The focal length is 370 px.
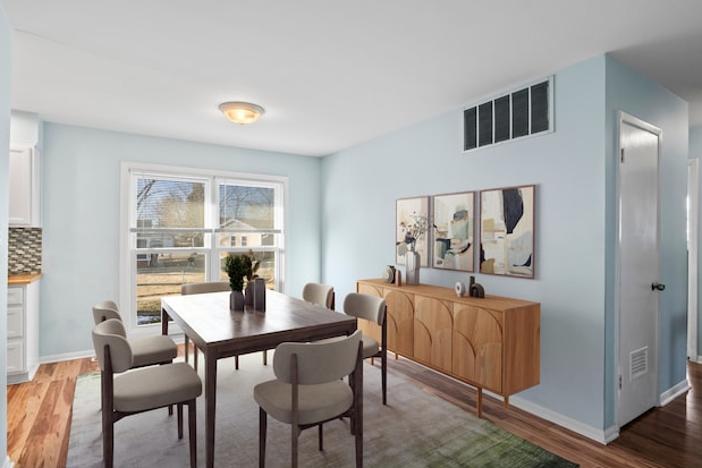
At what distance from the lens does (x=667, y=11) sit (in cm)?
209

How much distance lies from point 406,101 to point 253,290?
221 centimetres

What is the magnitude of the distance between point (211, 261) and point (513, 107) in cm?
403

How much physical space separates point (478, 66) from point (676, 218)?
7.42 ft

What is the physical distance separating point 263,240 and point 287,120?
207 centimetres

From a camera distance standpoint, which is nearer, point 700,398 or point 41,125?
point 700,398

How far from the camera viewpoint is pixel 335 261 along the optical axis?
18.4ft

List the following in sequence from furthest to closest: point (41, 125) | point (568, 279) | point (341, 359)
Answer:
1. point (41, 125)
2. point (568, 279)
3. point (341, 359)

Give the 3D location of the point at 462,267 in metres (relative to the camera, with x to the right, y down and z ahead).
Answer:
(1.06, 0.32, 3.56)

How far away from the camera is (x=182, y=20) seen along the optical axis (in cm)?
221

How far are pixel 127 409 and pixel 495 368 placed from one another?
2.34 m

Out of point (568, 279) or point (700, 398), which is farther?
point (700, 398)

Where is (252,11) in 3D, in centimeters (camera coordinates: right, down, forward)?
(-56, -125, 212)

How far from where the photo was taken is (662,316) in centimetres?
316

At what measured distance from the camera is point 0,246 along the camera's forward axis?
2.06 m

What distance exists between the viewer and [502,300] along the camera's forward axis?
299 cm

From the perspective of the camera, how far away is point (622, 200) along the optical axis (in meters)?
2.66

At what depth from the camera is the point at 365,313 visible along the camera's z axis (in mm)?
3223

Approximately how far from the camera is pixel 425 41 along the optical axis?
7.97 feet

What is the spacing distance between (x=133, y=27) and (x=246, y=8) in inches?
30.5

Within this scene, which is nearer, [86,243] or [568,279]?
[568,279]

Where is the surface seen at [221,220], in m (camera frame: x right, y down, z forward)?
(-1.78, -0.19, 5.15)

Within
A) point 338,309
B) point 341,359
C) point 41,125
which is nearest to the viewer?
point 341,359
